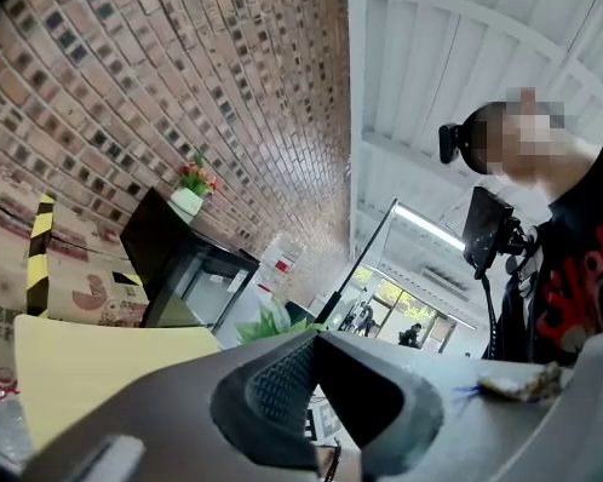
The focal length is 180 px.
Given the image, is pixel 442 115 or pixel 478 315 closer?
pixel 442 115

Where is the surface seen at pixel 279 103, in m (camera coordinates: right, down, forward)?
(-0.144, -0.730, 0.848)

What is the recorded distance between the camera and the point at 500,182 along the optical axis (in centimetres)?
114.1

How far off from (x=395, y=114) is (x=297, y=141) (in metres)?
1.256

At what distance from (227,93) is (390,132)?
186.5 centimetres

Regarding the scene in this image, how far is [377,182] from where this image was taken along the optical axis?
2.680 meters

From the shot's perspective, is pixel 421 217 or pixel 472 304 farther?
pixel 472 304

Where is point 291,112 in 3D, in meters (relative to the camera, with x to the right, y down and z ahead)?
(-0.084, -0.754, 0.948)

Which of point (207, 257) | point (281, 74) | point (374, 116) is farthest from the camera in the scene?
point (374, 116)

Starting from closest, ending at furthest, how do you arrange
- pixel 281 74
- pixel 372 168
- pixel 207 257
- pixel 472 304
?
1. pixel 207 257
2. pixel 281 74
3. pixel 372 168
4. pixel 472 304

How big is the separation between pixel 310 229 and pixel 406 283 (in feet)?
10.133

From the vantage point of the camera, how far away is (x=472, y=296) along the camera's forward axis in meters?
2.887

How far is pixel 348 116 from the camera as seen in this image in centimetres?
141.6

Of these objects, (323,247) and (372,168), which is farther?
(323,247)

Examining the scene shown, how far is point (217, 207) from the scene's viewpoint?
0.956 metres

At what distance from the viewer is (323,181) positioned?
5.779 feet

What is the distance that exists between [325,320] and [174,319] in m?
0.559

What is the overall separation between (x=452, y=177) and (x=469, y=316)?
142.96 inches

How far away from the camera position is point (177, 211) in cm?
61.6

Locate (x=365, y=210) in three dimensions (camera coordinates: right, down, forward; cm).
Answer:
(125.5, -62.3, 344.9)

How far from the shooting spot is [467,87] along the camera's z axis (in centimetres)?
79.0

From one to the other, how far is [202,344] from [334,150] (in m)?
1.706

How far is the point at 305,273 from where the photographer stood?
2.834 m
